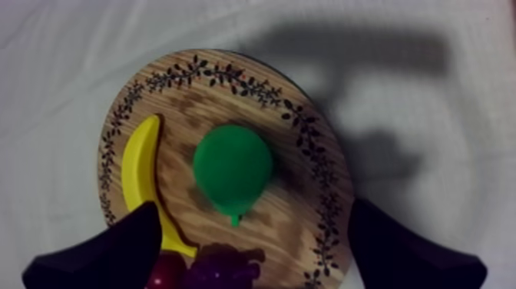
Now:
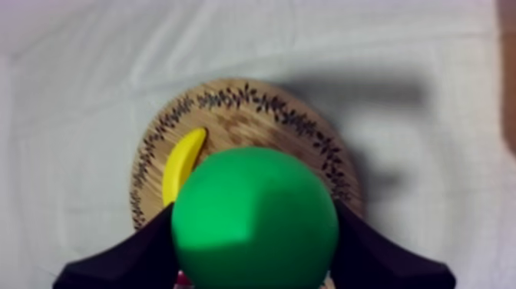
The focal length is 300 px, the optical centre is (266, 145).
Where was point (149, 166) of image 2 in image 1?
[111, 165]
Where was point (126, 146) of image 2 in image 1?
[89, 146]
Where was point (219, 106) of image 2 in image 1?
[170, 86]
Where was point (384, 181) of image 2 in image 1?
[377, 152]
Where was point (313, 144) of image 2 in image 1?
[282, 116]
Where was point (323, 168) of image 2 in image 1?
[298, 144]
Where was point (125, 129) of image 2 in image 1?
[86, 128]
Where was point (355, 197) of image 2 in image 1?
[343, 177]
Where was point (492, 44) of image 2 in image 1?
out of view
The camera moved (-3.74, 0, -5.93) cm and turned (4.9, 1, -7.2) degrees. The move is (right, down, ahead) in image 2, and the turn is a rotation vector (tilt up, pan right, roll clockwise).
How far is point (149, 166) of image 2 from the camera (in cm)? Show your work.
In image 1: (111, 165)
Lens distortion: too large to triangulate
Depth ≈ 37.7 cm
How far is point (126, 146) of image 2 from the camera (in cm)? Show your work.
In image 1: (89, 146)
Lens distortion: too large to triangulate
Depth ≈ 40.2 cm
